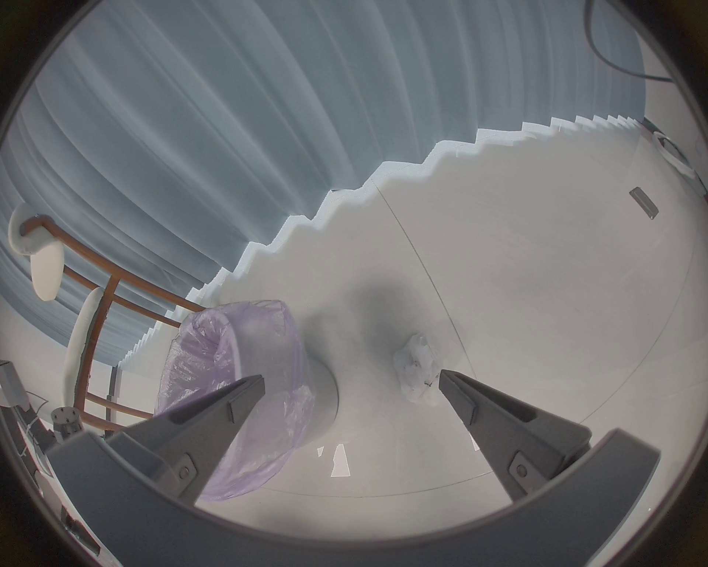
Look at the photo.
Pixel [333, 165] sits 50.9 centimeters from the camera.
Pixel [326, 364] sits 38.4 centimeters from the camera.
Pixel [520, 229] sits 32.9 centimeters from the camera.
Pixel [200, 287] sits 72.2 centimeters from the camera.
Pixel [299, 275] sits 54.0 centimeters from the camera.
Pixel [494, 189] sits 39.7 centimeters from the camera.
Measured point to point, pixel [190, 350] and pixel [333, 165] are 57.1 centimeters apart.
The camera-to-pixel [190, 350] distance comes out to 24.2 centimeters.
